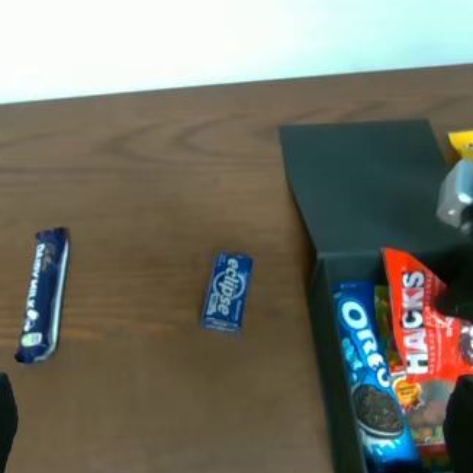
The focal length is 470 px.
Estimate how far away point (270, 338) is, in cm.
46.3
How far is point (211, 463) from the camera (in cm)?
40.3
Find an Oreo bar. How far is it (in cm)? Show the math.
Pixel: (389, 449)
Opposite edges: (350, 384), (391, 374)
Size in pixels = √((391 - 350)² + (384 - 374)²) = 42 px
True size ≈ 3.5 cm
Distance = focal length × true size / size in pixels = 470 × 3.5 / 42 = 39.2 cm
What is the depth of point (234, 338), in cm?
46.3
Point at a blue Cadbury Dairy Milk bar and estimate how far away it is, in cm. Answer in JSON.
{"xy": [51, 260], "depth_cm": 48.4}
